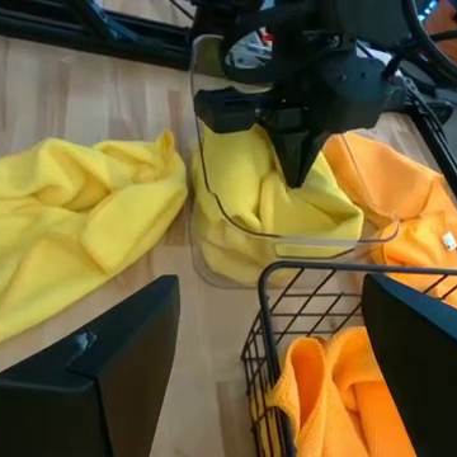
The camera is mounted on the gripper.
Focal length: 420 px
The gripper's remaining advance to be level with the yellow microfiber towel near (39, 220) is 8.7 in.
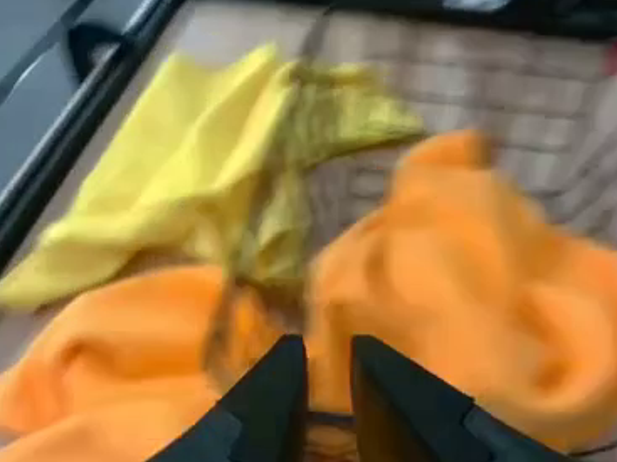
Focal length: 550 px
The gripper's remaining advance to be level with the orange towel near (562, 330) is 5.3 in.
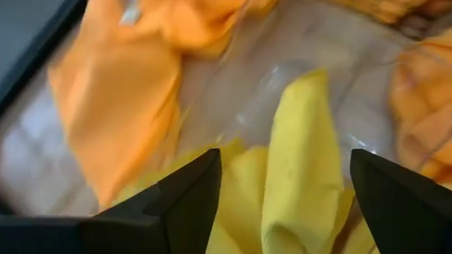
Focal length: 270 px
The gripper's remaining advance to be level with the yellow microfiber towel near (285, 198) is 2.5 in.
